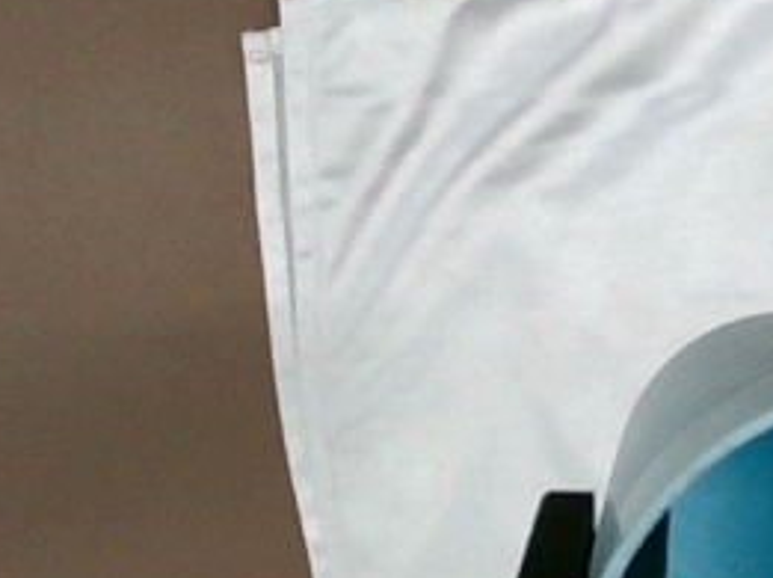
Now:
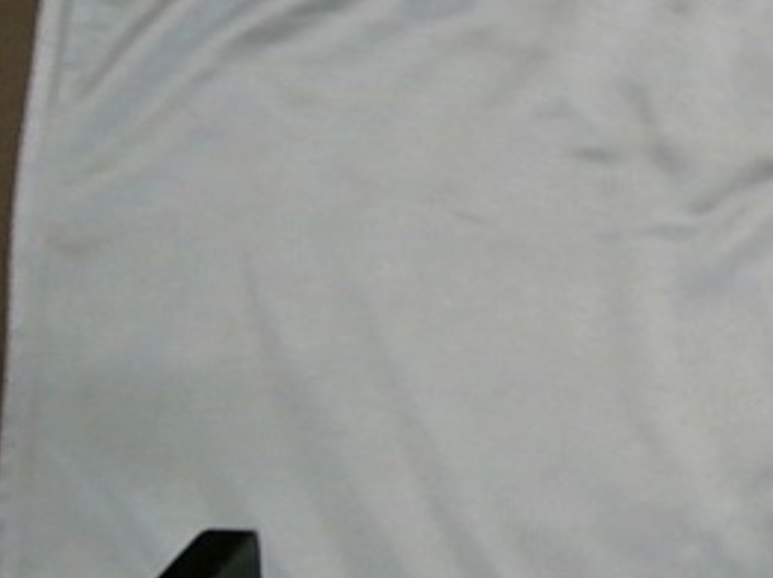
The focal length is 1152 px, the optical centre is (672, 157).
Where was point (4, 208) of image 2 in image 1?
[274, 421]
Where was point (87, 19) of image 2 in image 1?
[313, 199]
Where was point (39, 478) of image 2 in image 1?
out of view
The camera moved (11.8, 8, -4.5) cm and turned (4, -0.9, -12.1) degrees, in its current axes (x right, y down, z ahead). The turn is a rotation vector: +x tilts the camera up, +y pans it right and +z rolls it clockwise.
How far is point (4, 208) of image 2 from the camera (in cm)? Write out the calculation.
In image 1: (274, 421)
Lens distortion: small
Corrected for the turn = (274, 421) rotated by (-4, 0.9, 12.1) degrees = (232, 416)
Parallax in x = 232 - 4 = 228 px
Pixels from centre = 232 - 672 = -440 px
Depth = (focal length × move right - pixels from centre × move ahead) / parallax = (1152 × 11.8 - (-440) × (-4.5)) / 228 = (13593.6 - 1980) / 228 = 11613.6 / 228 = 50.9 cm
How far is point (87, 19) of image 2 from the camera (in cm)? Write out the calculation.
In image 1: (313, 199)
Lens distortion: small
Corrected for the turn = (313, 199) rotated by (-4, 0.9, 12.1) degrees = (322, 205)
Parallax in x = 322 - 87 = 235 px
Pixels from centre = 322 - 672 = -350 px
Depth = (focal length × move right - pixels from centre × move ahead) / parallax = (1152 × 11.8 - (-350) × (-4.5)) / 235 = (13593.6 - 1575) / 235 = 12018.6 / 235 = 51.1 cm
